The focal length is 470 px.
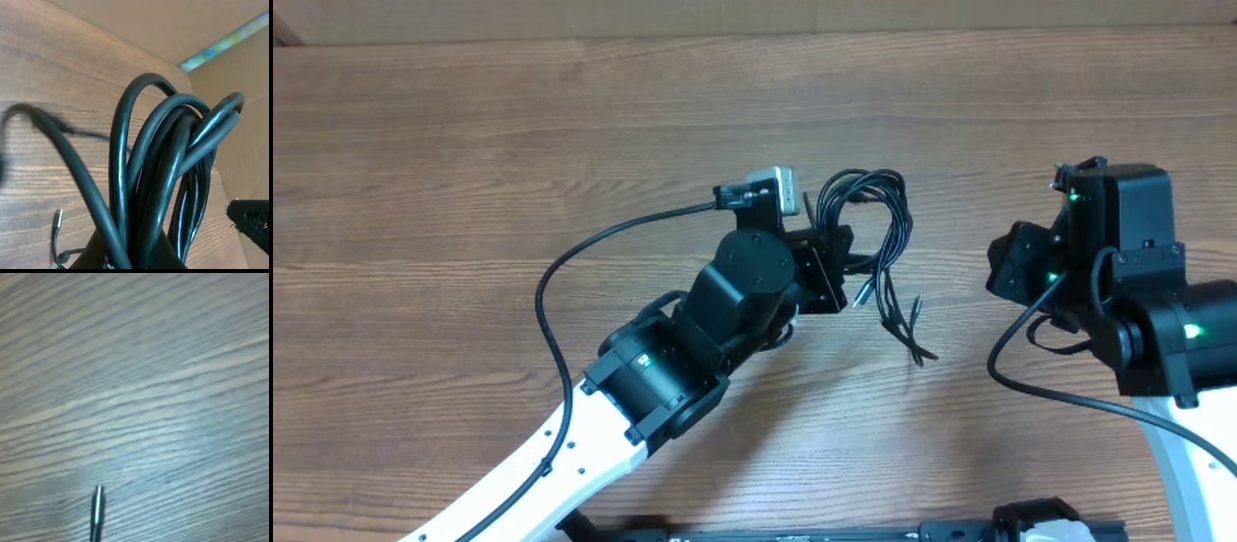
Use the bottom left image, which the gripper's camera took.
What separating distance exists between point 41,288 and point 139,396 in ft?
0.411

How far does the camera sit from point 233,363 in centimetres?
36.5

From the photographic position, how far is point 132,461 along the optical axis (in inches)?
14.09

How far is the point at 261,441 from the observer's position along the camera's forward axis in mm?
352

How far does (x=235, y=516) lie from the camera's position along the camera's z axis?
343 mm

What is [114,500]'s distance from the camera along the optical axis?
0.353 metres

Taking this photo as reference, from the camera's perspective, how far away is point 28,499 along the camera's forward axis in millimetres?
360

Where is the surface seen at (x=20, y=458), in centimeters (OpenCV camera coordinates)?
(-9.1, 4.1, 36.7)

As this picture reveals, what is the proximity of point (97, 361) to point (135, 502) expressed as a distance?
11.3 centimetres

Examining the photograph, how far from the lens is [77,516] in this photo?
35.4cm

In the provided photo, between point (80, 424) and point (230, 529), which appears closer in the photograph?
point (230, 529)

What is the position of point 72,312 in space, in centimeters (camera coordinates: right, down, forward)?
(-5.1, -7.7, 38.6)

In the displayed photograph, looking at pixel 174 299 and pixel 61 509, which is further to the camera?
pixel 174 299

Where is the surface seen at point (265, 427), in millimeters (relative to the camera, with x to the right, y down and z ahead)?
(90, 15, 354)

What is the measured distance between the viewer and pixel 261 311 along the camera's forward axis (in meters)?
0.371

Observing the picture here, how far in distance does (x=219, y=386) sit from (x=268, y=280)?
0.086 meters

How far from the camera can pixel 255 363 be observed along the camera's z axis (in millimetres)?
363

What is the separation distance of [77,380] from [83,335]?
0.037 metres

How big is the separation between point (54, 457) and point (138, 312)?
0.429 ft

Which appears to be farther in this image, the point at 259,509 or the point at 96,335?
the point at 96,335
